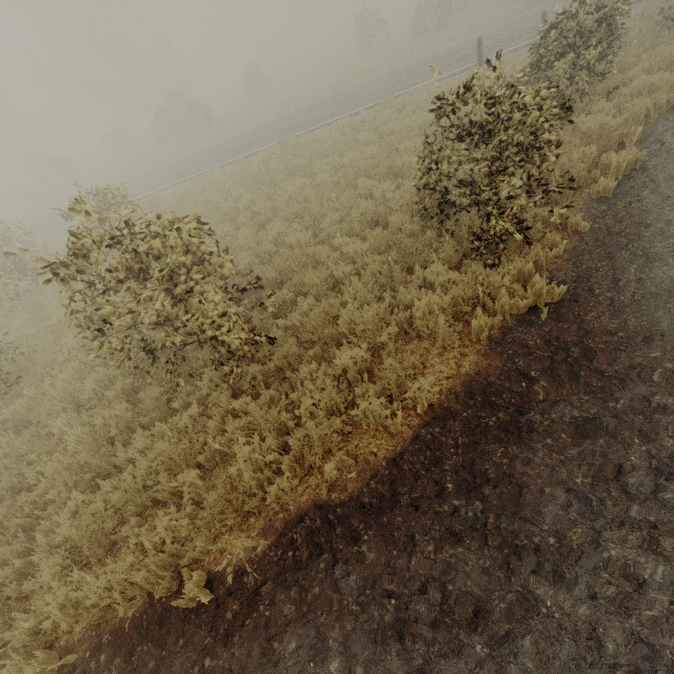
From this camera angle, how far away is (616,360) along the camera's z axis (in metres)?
3.91

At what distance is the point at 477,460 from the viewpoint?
3.63m

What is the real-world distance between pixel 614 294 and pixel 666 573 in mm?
3295

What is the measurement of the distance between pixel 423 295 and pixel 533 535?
3.28m

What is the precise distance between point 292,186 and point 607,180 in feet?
24.8

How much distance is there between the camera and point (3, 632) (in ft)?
12.2

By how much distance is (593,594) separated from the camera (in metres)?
2.69

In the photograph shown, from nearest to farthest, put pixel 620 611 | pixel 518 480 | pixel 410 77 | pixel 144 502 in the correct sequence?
1. pixel 620 611
2. pixel 518 480
3. pixel 144 502
4. pixel 410 77

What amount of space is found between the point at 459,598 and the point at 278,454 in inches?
98.3

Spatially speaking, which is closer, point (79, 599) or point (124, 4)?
point (79, 599)

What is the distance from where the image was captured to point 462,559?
10.1 ft

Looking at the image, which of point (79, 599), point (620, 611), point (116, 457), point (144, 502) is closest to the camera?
point (620, 611)

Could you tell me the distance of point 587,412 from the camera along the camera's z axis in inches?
143

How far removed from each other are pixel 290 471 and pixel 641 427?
3770 mm

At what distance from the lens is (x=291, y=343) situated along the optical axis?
5.32 m

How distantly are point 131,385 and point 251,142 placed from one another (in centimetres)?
1633

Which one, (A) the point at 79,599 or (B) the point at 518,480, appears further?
(A) the point at 79,599

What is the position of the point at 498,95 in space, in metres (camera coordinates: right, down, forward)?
(1.98, -2.96, 4.13)

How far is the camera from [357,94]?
17.6 m

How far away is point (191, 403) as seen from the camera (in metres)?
5.56

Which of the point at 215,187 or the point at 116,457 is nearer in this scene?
the point at 116,457

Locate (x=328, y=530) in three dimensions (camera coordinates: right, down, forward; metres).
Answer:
(-0.10, 2.07, 3.62)
